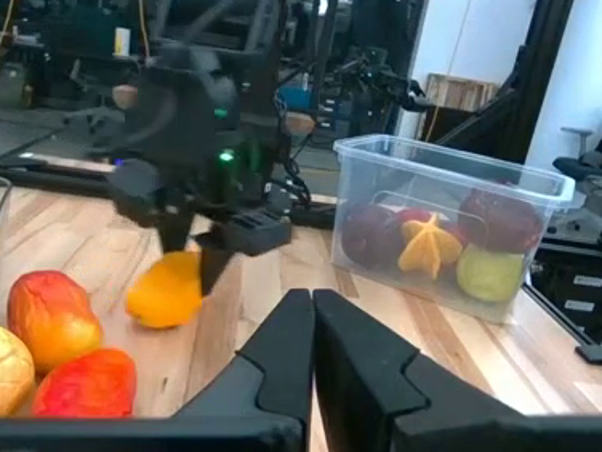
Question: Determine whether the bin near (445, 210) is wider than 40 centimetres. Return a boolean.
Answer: false

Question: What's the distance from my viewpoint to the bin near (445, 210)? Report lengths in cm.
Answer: 55.2 centimetres

